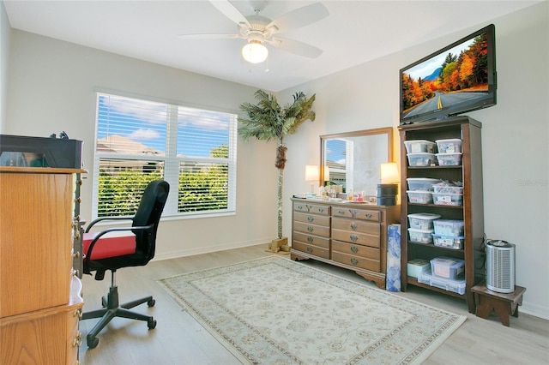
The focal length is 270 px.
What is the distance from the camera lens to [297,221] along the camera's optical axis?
12.7 feet

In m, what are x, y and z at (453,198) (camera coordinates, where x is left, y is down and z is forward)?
(-1.65, 0.15, 2.48)

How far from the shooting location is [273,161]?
500cm

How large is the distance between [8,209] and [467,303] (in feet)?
10.3

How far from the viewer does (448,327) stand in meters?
2.06

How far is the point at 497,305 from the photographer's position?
2150mm

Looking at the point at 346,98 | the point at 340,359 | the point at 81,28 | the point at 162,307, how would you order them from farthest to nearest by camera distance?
1. the point at 346,98
2. the point at 81,28
3. the point at 162,307
4. the point at 340,359

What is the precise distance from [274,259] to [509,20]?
3658mm

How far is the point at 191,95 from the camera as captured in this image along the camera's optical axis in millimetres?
4051

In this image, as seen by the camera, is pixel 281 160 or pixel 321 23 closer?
pixel 321 23

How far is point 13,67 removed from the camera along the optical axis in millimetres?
2875

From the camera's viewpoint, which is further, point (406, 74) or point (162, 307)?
point (406, 74)

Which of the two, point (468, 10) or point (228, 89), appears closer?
point (468, 10)

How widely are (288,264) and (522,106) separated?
296 cm

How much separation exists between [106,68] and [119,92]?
0.31m

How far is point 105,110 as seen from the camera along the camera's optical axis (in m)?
3.44

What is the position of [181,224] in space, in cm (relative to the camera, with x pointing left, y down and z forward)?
(137, 61, 396)

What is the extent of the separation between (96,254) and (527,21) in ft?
13.3

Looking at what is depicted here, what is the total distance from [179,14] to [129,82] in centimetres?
142

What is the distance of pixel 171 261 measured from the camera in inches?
145

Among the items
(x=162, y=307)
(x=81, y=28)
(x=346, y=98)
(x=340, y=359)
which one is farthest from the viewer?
(x=346, y=98)

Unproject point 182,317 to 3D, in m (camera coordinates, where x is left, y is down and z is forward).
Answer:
(0.76, 1.11, 2.21)

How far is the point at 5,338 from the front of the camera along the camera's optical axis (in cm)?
72
